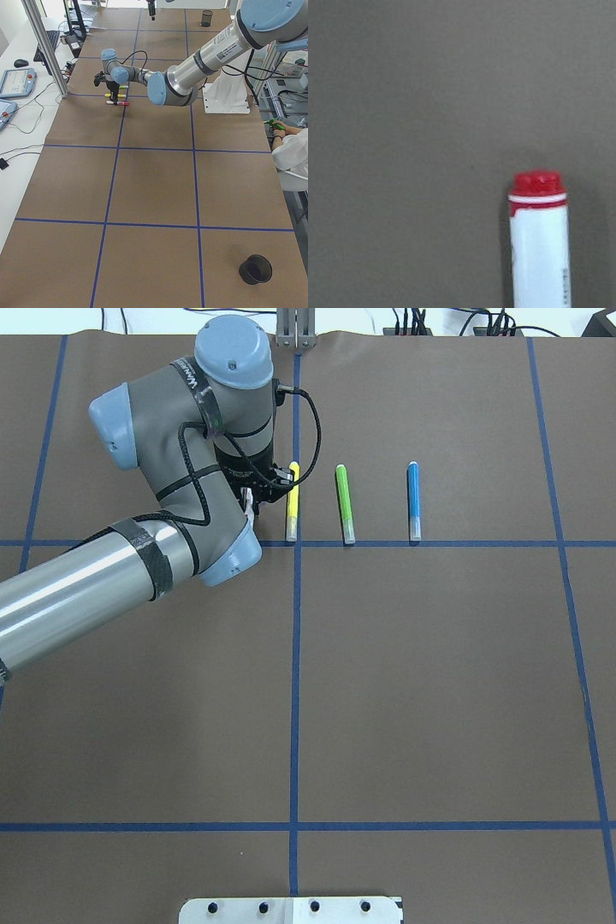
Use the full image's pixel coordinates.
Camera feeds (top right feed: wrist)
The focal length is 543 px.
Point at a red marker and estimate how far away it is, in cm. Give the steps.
Position in the image: (540, 289)
Opposite edges: (512, 279), (569, 277)
Size in pixels = √((569 - 512)² + (279 - 277)²) = 57 px
Actual size ≈ 1.5 cm
Depth = focal length · actual size / size in pixels = 543 · 1.5 / 57 = 14.3 cm
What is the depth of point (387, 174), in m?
0.16
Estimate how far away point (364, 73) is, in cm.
15.7
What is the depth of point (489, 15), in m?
0.15
